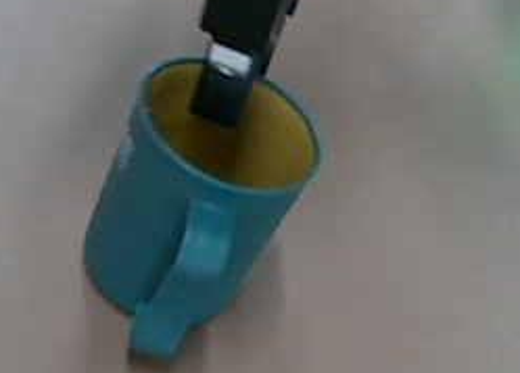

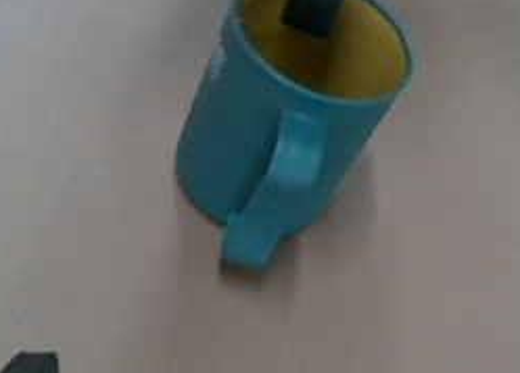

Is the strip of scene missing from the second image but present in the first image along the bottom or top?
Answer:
top
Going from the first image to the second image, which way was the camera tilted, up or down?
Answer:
down
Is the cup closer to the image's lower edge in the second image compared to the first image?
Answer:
no
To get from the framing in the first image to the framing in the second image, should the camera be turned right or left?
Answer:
left
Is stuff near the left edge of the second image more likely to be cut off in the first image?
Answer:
yes
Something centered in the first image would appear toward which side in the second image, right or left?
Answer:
right
